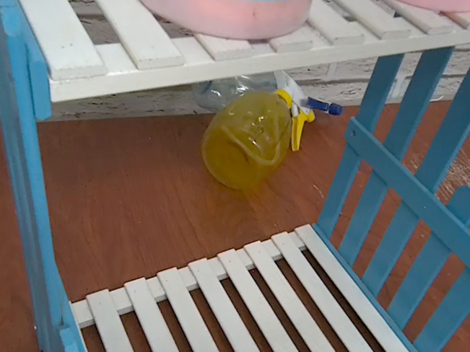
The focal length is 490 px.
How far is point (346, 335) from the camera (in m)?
0.435
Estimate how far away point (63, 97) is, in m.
0.172
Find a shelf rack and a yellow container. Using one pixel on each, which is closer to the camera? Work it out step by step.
Shelf rack: pixel (46, 60), depth ≈ 17.0 cm
Yellow container: pixel (248, 132), depth ≈ 54.0 cm
Compare the depths: 17.0 < 54.0
Closer to the camera: shelf rack
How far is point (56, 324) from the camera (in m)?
0.252
